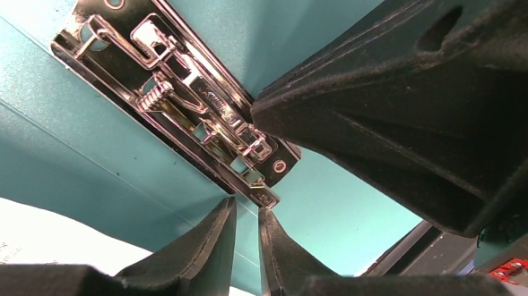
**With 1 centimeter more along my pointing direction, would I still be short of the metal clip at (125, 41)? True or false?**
true

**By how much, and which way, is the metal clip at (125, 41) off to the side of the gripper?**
left: 4 centimeters

